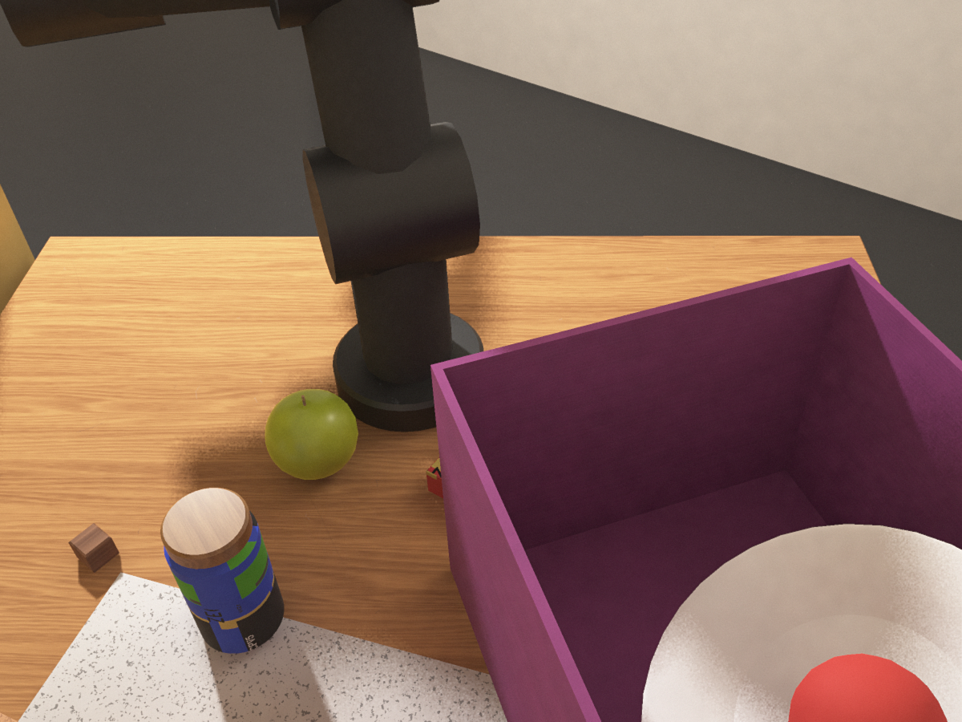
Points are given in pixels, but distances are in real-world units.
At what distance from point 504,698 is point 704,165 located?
2.22 metres

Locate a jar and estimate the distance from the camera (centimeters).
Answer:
(223,569), 59.3 centimeters

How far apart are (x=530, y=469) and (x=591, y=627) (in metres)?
0.13

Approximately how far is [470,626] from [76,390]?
0.46 meters

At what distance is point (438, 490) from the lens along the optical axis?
757mm

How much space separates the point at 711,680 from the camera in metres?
0.52

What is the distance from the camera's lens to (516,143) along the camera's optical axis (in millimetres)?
2715

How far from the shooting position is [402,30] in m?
0.65

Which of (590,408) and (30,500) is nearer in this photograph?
(590,408)

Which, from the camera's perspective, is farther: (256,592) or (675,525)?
(675,525)

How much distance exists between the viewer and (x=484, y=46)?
9.907 ft

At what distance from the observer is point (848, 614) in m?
0.51

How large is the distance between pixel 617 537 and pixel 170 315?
517mm

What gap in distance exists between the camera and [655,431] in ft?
2.20

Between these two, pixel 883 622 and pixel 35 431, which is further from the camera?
pixel 35 431

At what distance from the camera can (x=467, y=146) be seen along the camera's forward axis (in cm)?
271.0

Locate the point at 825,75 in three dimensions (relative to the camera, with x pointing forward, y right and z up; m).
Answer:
(2.370, 0.894, 0.740)

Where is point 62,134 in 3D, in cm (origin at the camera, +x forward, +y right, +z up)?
(283.8, -130.2, 70.4)
